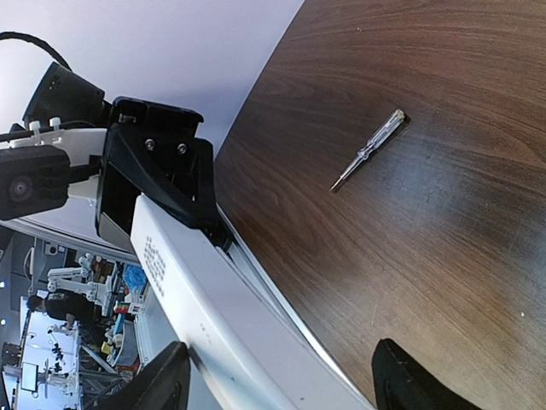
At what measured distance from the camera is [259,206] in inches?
18.90

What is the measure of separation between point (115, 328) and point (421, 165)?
77.74 inches

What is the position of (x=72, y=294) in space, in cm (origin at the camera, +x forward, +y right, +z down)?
(267.9, -239.0, 106.1)

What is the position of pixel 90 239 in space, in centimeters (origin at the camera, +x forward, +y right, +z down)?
(66.2, -50.2, 9.8)

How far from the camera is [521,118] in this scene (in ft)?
0.63

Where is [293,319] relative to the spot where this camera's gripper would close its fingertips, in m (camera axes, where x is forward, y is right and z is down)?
(0.254, 0.018, 0.093)

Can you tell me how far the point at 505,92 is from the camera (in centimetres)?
20.9

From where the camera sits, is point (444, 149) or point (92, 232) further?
point (92, 232)

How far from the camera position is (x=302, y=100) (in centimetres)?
47.4

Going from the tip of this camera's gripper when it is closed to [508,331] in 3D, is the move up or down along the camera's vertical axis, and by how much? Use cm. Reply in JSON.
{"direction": "down", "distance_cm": 4.6}

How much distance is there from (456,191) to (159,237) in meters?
0.25

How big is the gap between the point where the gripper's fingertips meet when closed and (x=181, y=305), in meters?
0.04

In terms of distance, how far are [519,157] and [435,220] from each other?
10.1cm

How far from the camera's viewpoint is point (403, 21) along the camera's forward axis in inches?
13.28

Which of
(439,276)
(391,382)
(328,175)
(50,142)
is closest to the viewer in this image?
(391,382)

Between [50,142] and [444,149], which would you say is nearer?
[50,142]

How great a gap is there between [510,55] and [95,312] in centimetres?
380.2

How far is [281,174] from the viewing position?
458 millimetres

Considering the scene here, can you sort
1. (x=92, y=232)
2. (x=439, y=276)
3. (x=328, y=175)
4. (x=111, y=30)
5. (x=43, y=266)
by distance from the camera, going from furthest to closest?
(x=43, y=266) > (x=92, y=232) > (x=111, y=30) > (x=328, y=175) > (x=439, y=276)

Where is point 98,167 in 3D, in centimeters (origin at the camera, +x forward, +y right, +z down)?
(16.8, -11.9, -2.3)

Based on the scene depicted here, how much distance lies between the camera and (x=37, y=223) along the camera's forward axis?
57.6 cm

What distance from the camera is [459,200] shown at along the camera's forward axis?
0.23 metres

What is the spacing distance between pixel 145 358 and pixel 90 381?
9.654 feet

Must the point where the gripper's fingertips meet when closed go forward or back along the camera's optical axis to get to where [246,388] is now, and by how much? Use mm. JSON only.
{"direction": "back", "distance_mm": 27}

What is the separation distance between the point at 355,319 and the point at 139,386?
25.9cm

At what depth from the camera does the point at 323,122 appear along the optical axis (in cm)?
41.3

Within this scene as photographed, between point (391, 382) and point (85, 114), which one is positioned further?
point (85, 114)
